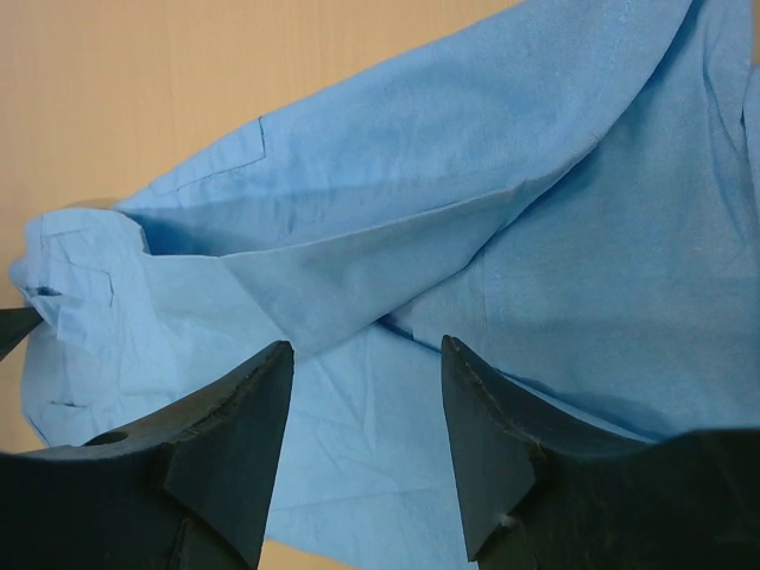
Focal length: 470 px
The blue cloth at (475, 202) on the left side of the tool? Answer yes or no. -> No.
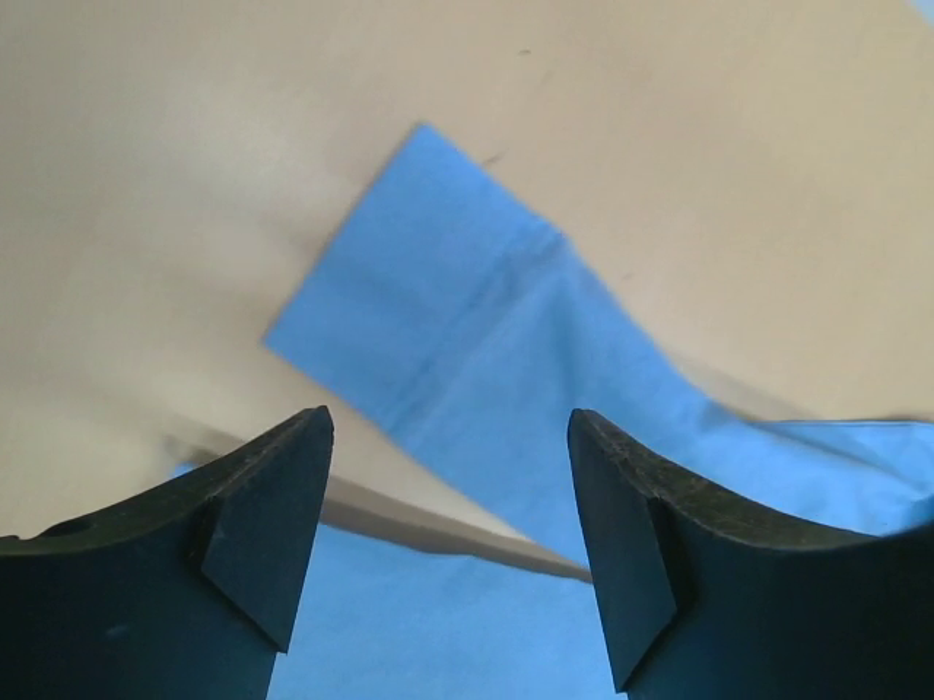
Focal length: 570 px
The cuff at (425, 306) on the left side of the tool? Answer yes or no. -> Yes.
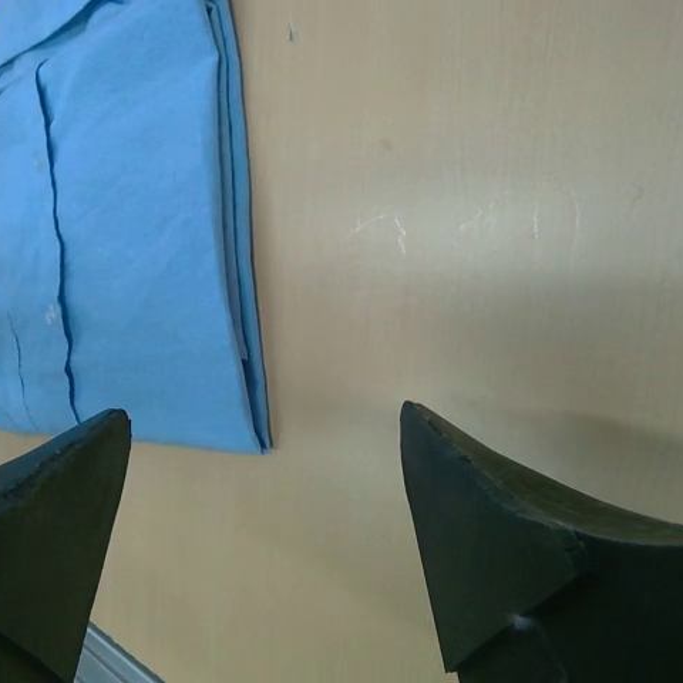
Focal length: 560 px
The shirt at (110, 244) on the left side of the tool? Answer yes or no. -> Yes.
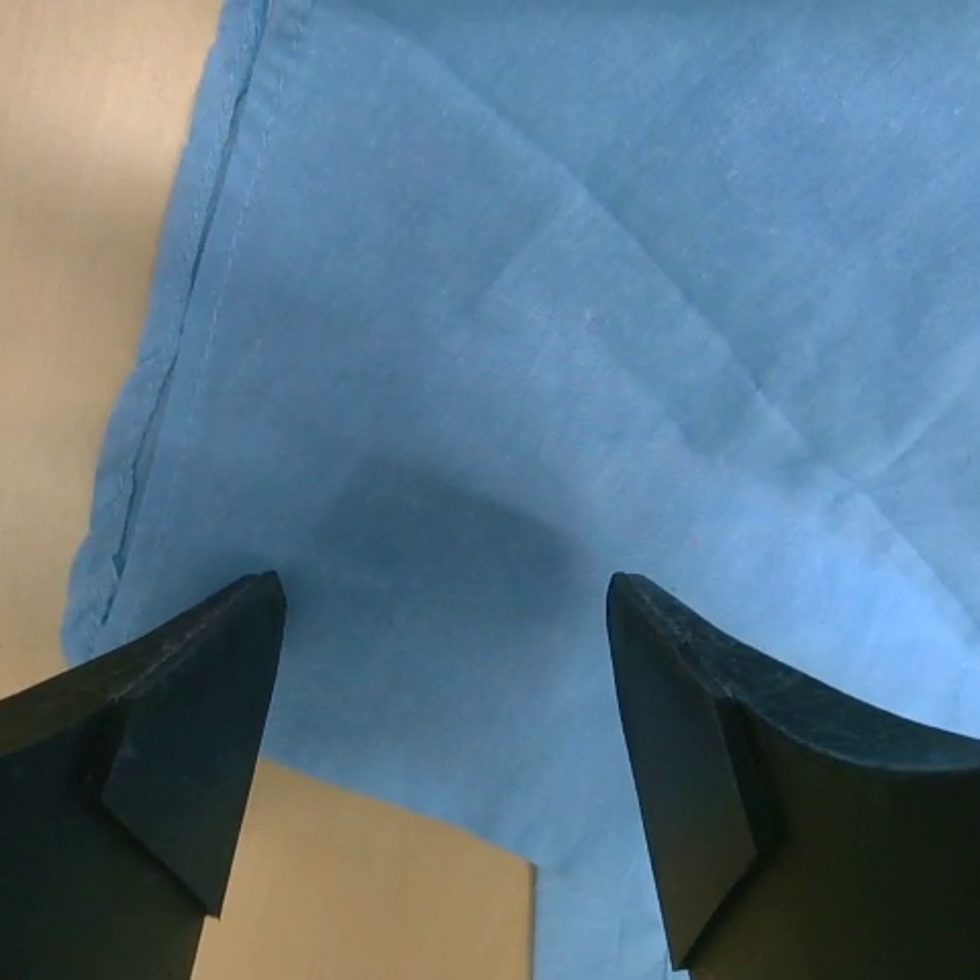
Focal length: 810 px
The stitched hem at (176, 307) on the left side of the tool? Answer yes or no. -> Yes.
